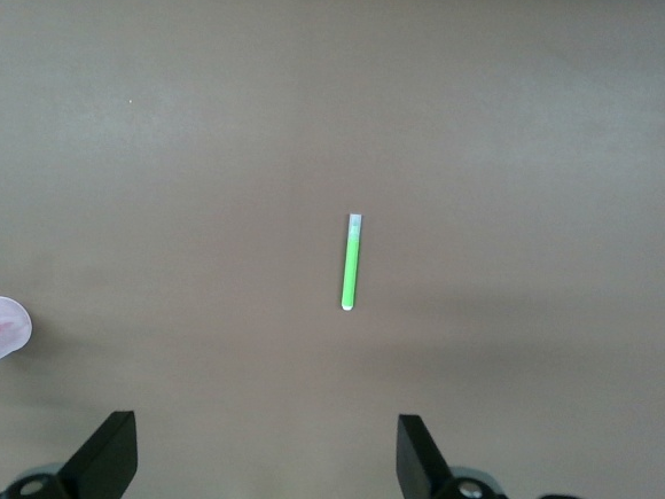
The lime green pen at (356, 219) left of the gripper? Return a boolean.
false
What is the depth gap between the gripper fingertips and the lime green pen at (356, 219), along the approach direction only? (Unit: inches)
17 in forward.
